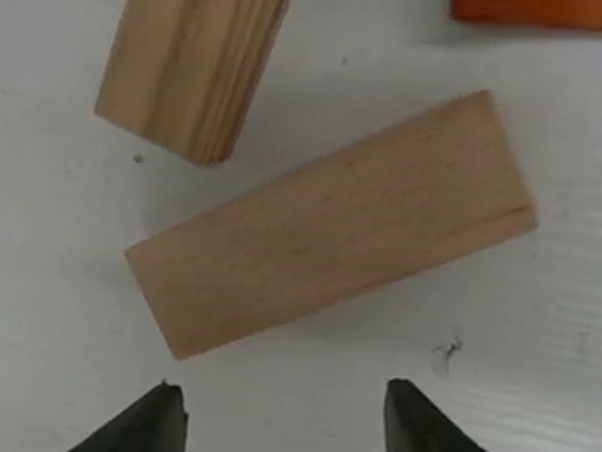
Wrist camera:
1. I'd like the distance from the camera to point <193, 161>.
0.171 meters
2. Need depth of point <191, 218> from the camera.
0.188 meters
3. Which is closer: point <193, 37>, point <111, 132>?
point <193, 37>
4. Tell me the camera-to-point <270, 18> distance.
0.165 meters
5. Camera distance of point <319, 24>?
0.171 meters
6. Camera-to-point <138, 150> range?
0.189 meters
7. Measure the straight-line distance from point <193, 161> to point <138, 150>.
0.024 meters
